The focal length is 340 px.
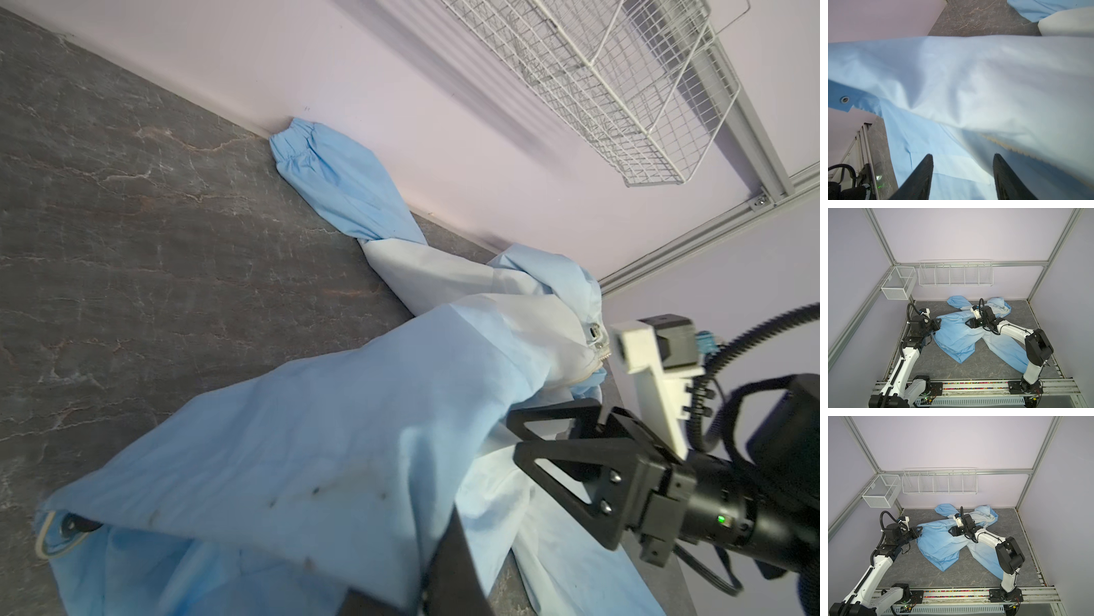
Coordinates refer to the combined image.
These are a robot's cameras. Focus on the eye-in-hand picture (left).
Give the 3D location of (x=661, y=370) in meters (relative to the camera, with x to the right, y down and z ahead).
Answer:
(0.172, 0.040, 0.238)

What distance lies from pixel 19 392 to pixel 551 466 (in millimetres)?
389

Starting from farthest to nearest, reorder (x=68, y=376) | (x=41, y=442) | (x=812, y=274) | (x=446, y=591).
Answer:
(x=812, y=274)
(x=68, y=376)
(x=41, y=442)
(x=446, y=591)

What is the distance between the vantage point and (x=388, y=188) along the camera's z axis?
510 mm

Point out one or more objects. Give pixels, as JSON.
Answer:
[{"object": "blue fabric", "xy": [335, 427]}]

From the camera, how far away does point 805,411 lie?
8.34 inches

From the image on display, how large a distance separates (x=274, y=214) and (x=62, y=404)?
254 mm

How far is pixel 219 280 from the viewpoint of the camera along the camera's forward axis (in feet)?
1.11

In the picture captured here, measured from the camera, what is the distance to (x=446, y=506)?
0.267ft

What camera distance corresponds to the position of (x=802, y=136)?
1.802ft

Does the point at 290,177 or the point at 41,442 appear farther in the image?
the point at 290,177

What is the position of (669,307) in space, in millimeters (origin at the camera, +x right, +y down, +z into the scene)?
(575, -3, 770)

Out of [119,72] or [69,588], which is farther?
[119,72]

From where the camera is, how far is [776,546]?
23.1 centimetres

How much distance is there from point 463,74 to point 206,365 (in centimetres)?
44.1

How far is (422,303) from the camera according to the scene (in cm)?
46.9

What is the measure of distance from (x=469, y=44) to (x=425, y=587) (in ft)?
1.67

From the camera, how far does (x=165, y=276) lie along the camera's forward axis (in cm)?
31.0
